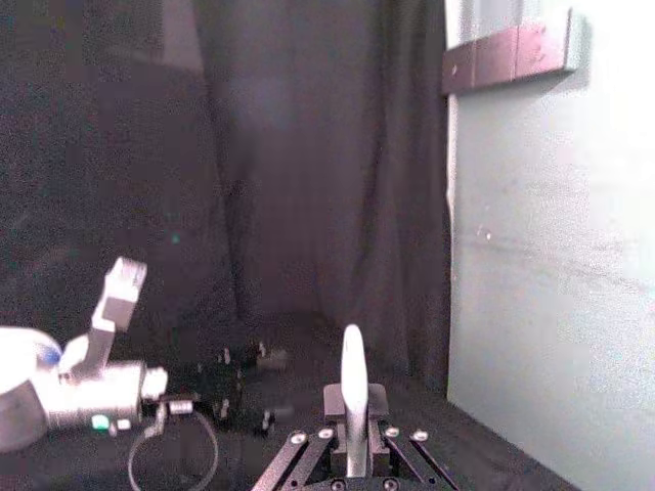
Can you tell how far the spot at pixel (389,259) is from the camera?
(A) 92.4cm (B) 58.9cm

(A)

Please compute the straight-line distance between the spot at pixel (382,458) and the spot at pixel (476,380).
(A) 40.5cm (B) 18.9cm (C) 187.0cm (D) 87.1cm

(D)

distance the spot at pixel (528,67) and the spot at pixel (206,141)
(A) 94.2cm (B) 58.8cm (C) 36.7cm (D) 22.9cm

(B)

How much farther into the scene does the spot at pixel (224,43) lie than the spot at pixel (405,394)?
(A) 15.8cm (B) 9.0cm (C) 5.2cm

(A)

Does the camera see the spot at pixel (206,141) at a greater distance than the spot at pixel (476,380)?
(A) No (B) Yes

(A)

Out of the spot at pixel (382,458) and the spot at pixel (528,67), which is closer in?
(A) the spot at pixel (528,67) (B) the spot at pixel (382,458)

(B)

